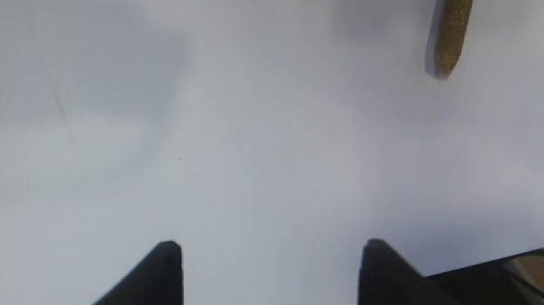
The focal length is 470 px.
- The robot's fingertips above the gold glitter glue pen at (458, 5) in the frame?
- No.
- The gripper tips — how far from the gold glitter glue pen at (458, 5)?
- About 0.211 meters from the gold glitter glue pen at (458, 5).
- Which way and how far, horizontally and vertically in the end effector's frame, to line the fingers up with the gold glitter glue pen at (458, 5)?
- To line the gripper up with the gold glitter glue pen at (458, 5) in its own frame, it should move 0.105 meters to the right and 0.052 meters up.
